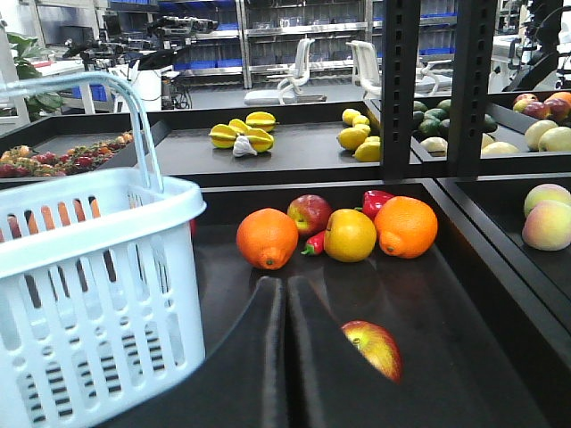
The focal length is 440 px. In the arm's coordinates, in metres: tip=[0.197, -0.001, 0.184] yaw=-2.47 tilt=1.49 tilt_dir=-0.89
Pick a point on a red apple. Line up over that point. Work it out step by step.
Red apple: at (374, 348)
Spot straight below the gripper: below the picture
Offset right in the picture ~ 0.069 m
Offset up in the picture ~ 0.208 m
Picture right, in the arm's axes = (cos(yaw), sin(yaw)) = (cos(-2.47), sin(-2.47)) = (-0.783, -0.622)
Picture up, in the arm's axes = (-sin(yaw), cos(yaw)) = (0.622, -0.783)
Move = offset right * picture right + offset up * picture up = 0.069 * (-0.783, -0.622) + 0.208 * (0.622, -0.783) = (0.075, -0.206) m
Target = tip + move = (0.197, -0.001) + (0.075, -0.206) = (0.272, -0.207) m
Distance to move = sqrt(0.075**2 + (-0.206)**2) = 0.219 m
Lined up before moving (within 0.02 m)? 0.219 >= 0.02, so no
